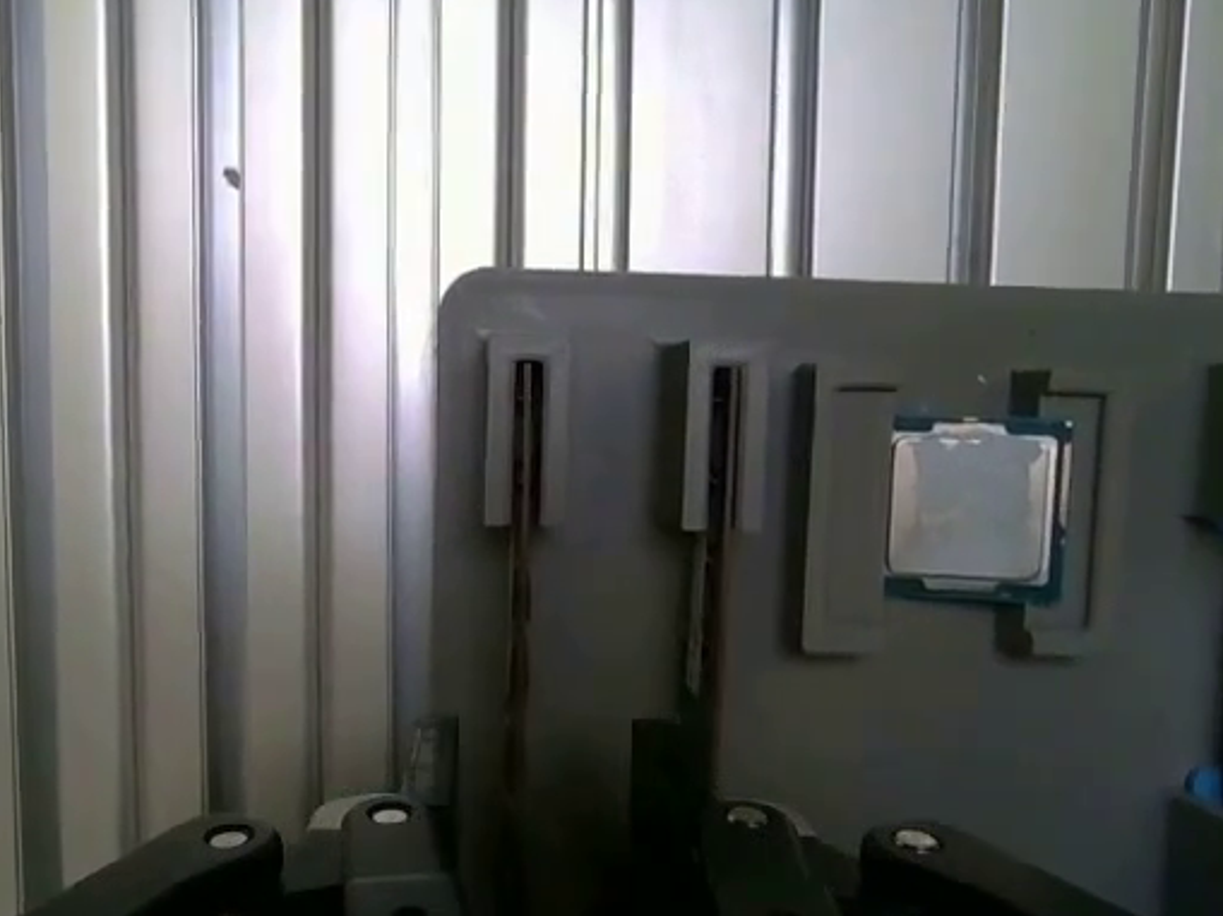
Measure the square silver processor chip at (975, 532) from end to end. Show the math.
True span ~ 3.5 cm
Endpoints: (973, 596), (981, 421)
Span in the image = sqrt((981 - 973)**2 + (596 - 421)**2) = 175 px
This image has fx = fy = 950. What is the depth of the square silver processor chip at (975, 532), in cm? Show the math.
Depth = focal length * true span / span in the image = 950 * 3.5 / 175 = 19.0 cm
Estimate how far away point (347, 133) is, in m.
0.195
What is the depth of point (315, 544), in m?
0.201
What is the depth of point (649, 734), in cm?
15.5
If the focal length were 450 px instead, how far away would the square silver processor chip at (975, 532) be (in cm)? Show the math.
Depth = focal length * true span / span in the image = 450 * 3.5 / 175 = 9.0 cm
